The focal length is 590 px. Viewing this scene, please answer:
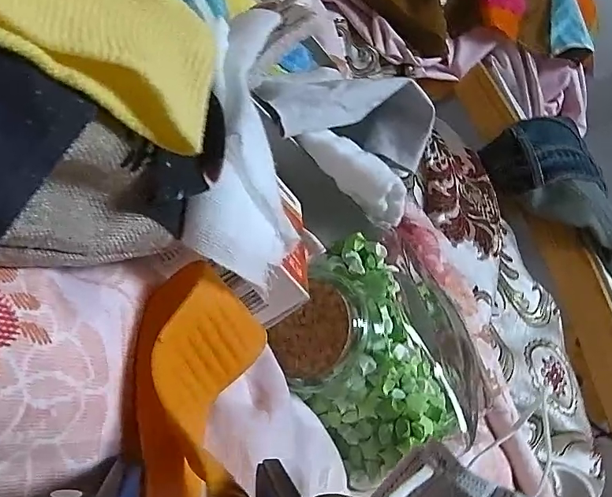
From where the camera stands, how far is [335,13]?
26.88 inches

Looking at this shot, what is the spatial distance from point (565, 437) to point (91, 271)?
1.659ft

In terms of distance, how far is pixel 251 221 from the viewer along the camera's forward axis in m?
0.187

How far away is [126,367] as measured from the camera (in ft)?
0.503

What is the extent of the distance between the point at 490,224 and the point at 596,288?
6.96 inches

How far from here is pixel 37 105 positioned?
0.098 metres

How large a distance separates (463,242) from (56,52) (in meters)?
0.482

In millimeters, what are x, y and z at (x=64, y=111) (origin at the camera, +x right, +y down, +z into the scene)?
(-44, -27, 103)

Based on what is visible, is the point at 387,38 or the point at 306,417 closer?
the point at 306,417

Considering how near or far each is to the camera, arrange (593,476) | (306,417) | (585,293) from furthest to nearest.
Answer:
(585,293), (593,476), (306,417)

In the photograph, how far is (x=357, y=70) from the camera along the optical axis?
2.091 feet

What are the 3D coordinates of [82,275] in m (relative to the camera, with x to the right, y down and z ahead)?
(-0.059, 0.006, 0.150)

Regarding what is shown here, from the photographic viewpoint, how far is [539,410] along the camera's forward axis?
1.664 feet

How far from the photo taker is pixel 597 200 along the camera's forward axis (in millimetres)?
629

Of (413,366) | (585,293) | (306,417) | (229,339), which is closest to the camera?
(229,339)

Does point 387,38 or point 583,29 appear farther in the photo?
point 583,29

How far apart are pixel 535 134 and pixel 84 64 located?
618 mm

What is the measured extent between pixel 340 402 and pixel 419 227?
0.232m

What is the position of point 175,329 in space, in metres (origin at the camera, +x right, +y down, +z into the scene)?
(-0.037, 0.023, 0.164)

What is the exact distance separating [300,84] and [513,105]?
20.25 inches

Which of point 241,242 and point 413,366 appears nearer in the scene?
point 241,242

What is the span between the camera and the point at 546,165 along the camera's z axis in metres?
0.621

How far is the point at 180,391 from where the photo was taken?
0.155 metres
